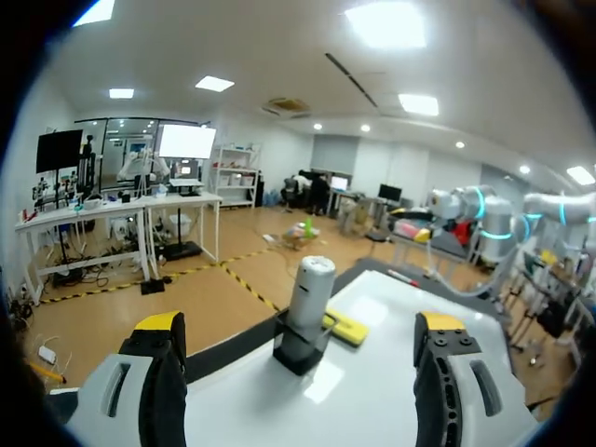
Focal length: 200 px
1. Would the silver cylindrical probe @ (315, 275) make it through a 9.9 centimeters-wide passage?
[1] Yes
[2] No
1
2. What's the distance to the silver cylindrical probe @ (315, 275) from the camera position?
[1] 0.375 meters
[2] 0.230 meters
2
